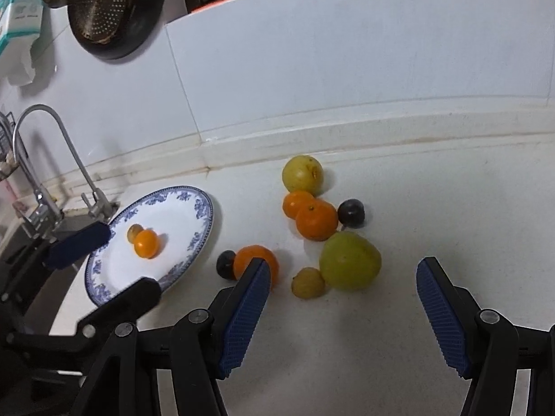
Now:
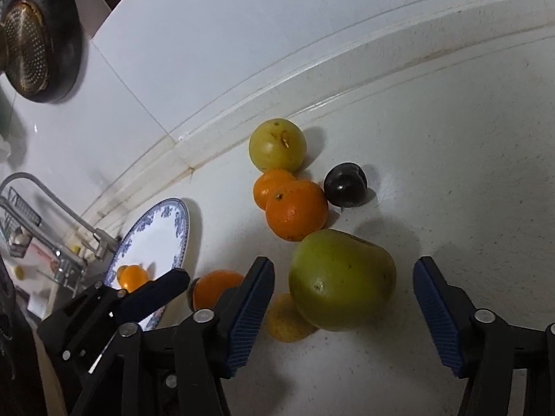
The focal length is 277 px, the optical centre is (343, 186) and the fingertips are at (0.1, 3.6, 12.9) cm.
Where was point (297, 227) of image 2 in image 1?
[318, 231]
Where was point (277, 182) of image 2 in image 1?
[304, 199]
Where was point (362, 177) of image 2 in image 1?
[364, 210]
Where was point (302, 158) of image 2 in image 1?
[320, 188]
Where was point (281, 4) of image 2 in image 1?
[329, 70]
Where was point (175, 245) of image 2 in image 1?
[196, 224]
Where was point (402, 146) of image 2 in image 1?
[389, 197]
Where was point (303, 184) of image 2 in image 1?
[327, 204]
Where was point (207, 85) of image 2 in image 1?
[250, 108]
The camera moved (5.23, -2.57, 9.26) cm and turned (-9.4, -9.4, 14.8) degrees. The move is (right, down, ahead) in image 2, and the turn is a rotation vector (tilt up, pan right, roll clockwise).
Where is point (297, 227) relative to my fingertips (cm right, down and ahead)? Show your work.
In image 1: (318, 231)
Lens distortion: small
Corrected for the turn = (318, 231) rotated by (9.4, 9.4, -14.8) degrees = (370, 185)
Disparity in x = 370 - 297 = 73 px
Pixels from centre = 370 - 343 = 27 px
Depth = (focal length * move right - pixels from centre * move ahead) / disparity = (277 * 5.23 - 27 * 9.26) / 73 = (1448.71 - 250.02) / 73 = 1198.69 / 73 = 16.4 cm
Right of the camera = (x - centre x) * depth / focal length = (297 - 343) * 16.4 / 277 = -2.7 cm
Down from the camera = (y - centre y) * depth / focal length = (227 - 186) * 16.4 / 277 = 2.4 cm
Offset = (right, down, depth) - fingertips = (-2.7, 2.4, 16.4) - (0.1, 3.6, 12.9) = (-2.8, -1.2, 3.5) cm
Would closing now pinch that exact spot? no
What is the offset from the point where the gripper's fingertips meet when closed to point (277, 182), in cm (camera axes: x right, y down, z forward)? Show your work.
In image 1: (304, 199)
Lens distortion: small
Corrected for the turn = (304, 199) rotated by (9.4, 9.4, -14.8) degrees = (348, 158)
Disparity in x = 348 - 277 = 71 px
Pixels from centre = 348 - 343 = 5 px
Depth = (focal length * move right - pixels from centre * move ahead) / disparity = (277 * 5.23 - 5 * 9.26) / 71 = (1448.71 - 46.3) / 71 = 1402.41 / 71 = 19.8 cm
Right of the camera = (x - centre x) * depth / focal length = (277 - 343) * 19.8 / 277 = -4.7 cm
Down from the camera = (y - centre y) * depth / focal length = (182 - 186) * 19.8 / 277 = -0.3 cm
Offset = (right, down, depth) - fingertips = (-4.7, -0.3, 19.8) - (0.1, 3.6, 12.9) = (-4.8, -3.9, 6.9) cm
Would closing now pinch that exact spot? no
